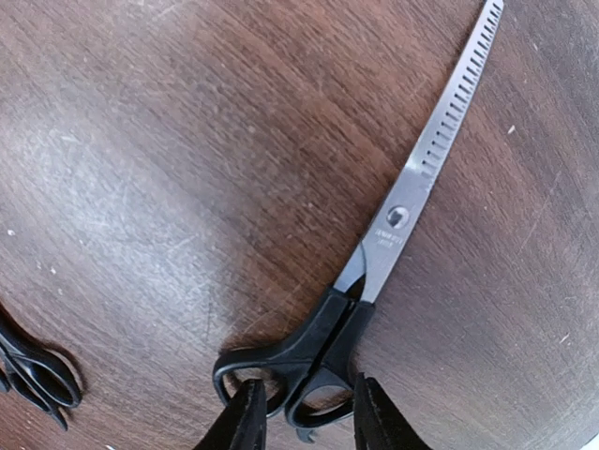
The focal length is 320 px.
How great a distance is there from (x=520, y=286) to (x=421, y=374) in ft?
0.16

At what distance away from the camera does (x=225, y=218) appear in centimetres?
8.0

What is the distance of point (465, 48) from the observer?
0.07 meters

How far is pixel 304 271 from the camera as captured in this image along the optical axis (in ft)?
0.28

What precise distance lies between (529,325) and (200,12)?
0.15 meters

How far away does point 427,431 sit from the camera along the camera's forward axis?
119 millimetres

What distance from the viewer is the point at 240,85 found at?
0.226 ft

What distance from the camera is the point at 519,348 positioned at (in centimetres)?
10.4

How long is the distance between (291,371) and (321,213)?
52mm

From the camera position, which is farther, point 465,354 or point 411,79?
point 465,354

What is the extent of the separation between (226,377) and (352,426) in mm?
58

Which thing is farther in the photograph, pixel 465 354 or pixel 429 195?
pixel 465 354

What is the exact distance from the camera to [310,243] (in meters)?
0.08

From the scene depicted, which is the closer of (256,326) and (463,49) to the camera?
(463,49)

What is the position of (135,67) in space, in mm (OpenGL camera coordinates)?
(-41, 39, -65)

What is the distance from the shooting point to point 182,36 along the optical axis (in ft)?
0.21

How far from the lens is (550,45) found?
6.5 centimetres

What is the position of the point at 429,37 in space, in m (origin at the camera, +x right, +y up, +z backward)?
(0.033, 0.047, -0.066)

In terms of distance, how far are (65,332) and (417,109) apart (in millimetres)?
138

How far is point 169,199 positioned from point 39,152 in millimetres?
46

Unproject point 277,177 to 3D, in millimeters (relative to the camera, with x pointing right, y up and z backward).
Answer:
(-5, 12, -77)
